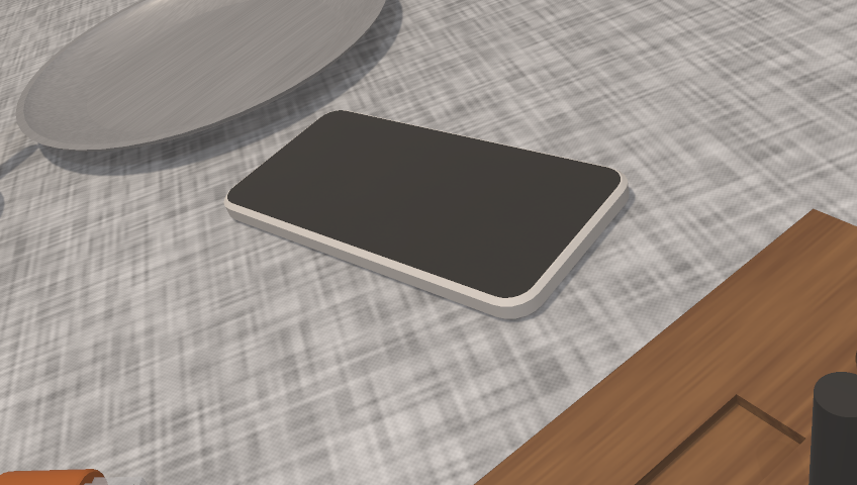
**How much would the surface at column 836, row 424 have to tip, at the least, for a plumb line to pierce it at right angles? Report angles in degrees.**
Approximately 90 deg

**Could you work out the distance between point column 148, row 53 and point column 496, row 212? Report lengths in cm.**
Approximately 28.2 centimetres

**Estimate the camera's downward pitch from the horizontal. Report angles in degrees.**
Approximately 38 deg

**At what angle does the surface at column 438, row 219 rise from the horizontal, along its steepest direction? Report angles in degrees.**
Approximately 0 deg

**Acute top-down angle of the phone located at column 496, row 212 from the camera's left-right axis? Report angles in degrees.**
Approximately 39 deg

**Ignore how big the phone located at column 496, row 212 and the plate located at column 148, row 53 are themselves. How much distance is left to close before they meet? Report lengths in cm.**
Approximately 2.2 centimetres

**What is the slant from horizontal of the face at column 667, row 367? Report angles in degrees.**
Approximately 0 deg

